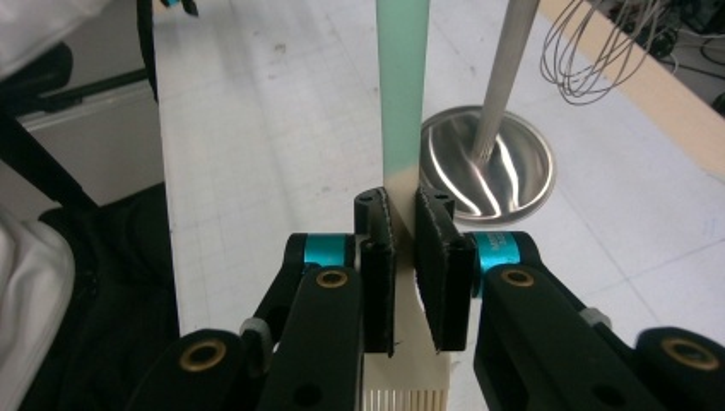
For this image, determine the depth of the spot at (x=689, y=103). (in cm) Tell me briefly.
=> Close to 39.8cm.
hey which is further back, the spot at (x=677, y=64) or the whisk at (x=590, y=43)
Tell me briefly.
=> The spot at (x=677, y=64) is more distant.
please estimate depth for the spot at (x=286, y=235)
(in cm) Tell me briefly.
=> It's 36.0cm away.
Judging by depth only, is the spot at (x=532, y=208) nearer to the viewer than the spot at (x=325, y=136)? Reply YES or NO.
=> YES
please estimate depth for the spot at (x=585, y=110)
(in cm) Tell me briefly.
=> Roughly 39.9cm from the viewpoint.
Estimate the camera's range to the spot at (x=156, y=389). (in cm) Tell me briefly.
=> Estimated at 4.8cm.
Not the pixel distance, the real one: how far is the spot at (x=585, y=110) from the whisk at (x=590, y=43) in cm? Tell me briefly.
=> Best guess: 11.5cm.
